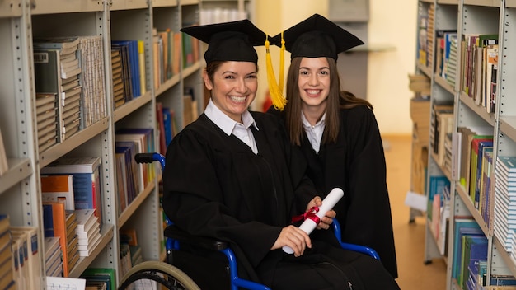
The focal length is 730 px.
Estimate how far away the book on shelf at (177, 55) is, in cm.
487.5
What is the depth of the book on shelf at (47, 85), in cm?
236.5
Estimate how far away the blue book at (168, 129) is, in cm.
459.0
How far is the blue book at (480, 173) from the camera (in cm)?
321.5
